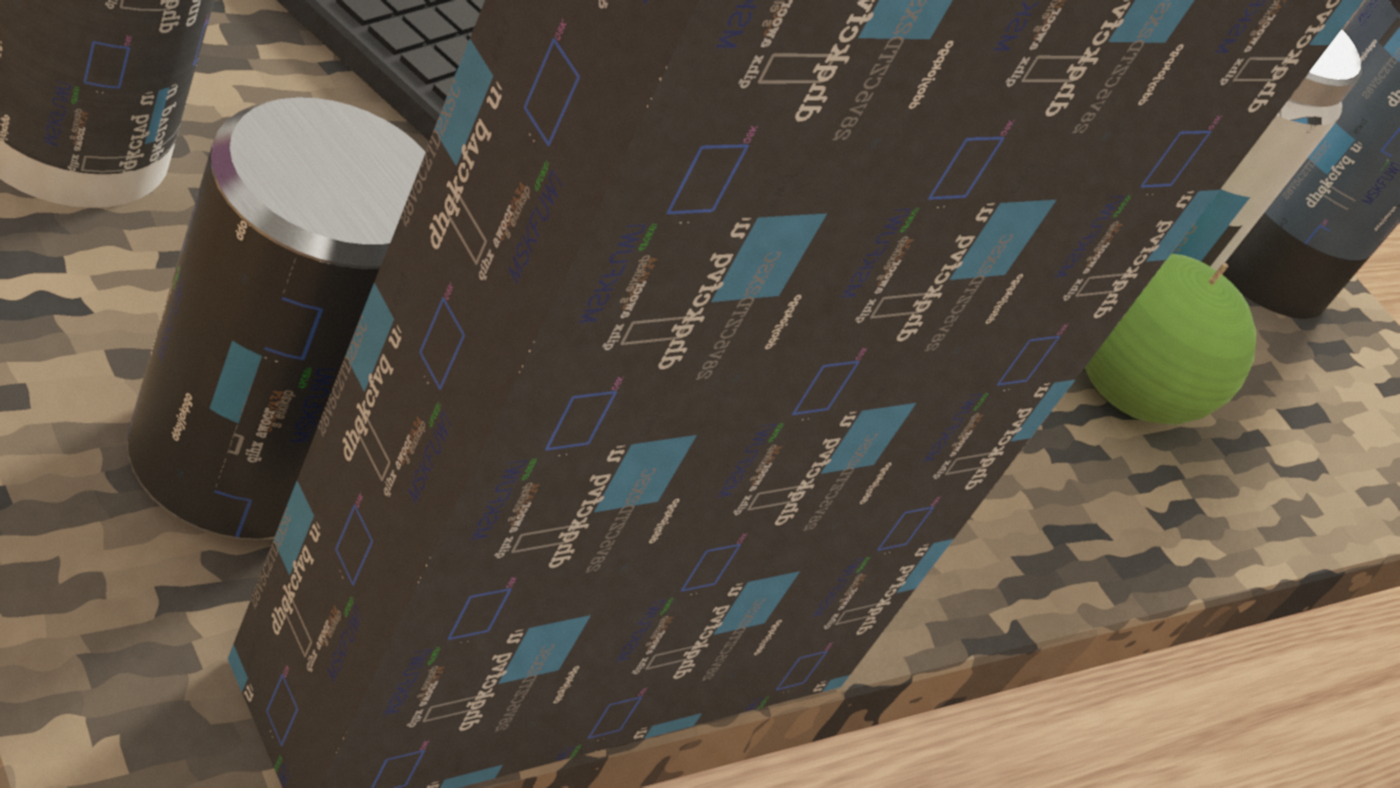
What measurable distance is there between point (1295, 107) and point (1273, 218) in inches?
5.11

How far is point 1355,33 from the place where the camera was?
0.83m

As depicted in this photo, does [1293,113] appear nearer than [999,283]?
No

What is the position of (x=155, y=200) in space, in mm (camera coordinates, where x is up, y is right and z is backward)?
(67, -188, -641)

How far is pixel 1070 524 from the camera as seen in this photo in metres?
0.72

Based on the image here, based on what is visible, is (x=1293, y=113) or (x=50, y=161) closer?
(x=50, y=161)

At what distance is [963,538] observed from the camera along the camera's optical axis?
0.69 m

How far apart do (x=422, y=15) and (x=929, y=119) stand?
1.353 feet

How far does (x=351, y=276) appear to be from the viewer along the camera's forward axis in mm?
482

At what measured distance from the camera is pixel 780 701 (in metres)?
0.59

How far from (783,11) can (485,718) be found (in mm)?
237

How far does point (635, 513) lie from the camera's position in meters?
0.45

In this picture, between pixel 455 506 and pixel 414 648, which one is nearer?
pixel 455 506

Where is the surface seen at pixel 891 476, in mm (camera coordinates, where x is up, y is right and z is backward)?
(-22, 52, -506)

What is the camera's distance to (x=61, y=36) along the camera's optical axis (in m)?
0.58

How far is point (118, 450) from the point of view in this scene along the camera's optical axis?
560 mm

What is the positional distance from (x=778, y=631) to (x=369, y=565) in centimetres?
14.9
